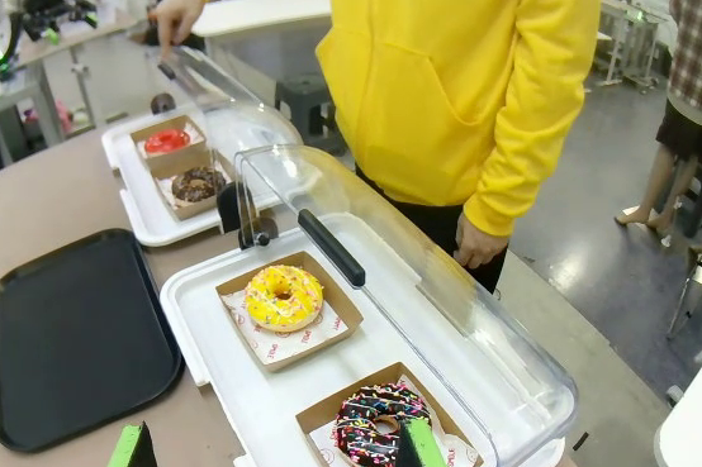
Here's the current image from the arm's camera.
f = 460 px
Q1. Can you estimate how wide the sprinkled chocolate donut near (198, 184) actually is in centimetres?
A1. Approx. 8.9 cm.

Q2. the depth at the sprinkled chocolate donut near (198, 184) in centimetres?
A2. Approx. 73.9 cm.

